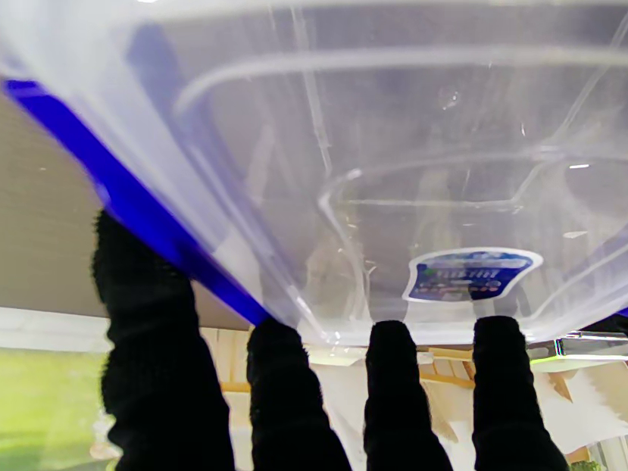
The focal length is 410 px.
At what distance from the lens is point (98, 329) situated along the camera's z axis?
18.93 inches

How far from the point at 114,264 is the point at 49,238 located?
0.221 metres

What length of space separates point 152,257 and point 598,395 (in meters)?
1.038

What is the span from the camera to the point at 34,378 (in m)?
0.447

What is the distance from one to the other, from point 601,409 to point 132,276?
103.4 centimetres

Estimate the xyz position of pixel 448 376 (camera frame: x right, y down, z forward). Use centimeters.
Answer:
(23.3, 24.5, 68.8)

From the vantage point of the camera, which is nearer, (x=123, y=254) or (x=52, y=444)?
(x=123, y=254)

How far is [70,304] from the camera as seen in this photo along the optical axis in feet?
1.316

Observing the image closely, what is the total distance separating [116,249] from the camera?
0.087 metres

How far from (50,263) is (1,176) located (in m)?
0.115

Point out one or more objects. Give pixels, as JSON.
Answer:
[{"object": "container", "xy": [417, 145]}]

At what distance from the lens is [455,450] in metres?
0.622

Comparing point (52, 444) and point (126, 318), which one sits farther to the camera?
point (52, 444)

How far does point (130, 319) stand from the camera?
0.284 ft

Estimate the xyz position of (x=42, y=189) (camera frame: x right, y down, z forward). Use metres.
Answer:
(-0.129, -0.022, 0.222)

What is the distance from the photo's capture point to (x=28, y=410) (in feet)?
1.423

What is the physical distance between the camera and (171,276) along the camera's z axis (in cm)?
8.9
